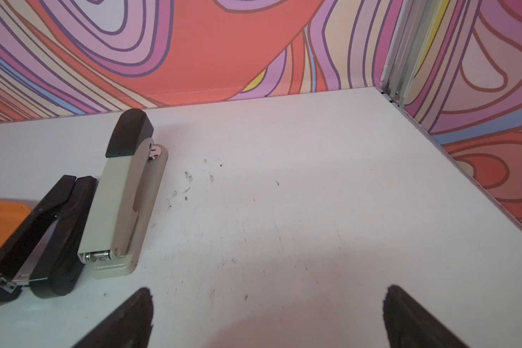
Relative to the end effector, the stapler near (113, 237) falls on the left.
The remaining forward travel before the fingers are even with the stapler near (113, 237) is 7.3 cm.
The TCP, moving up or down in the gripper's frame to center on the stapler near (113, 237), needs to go 3.8 cm down.
